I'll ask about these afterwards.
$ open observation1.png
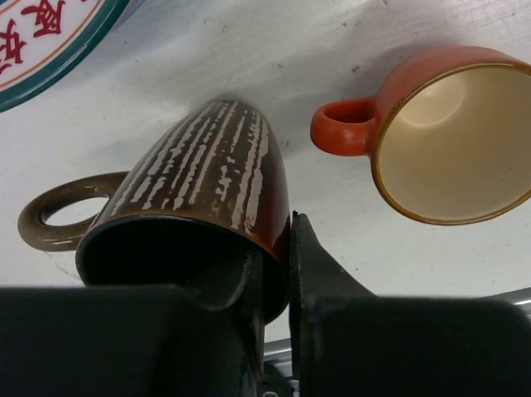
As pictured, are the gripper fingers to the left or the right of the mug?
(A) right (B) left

B

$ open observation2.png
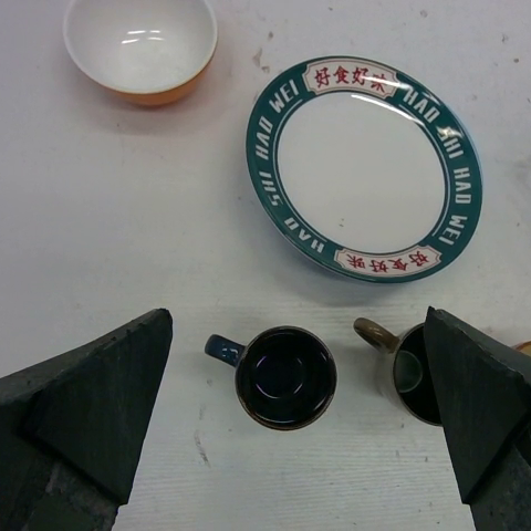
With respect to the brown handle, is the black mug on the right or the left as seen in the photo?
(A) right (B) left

B

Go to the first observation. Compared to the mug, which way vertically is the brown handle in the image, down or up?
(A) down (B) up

A

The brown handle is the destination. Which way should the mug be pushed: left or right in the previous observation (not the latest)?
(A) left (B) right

A

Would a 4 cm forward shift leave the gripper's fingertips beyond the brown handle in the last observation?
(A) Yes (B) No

B

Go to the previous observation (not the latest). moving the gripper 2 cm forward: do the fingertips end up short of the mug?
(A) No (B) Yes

B

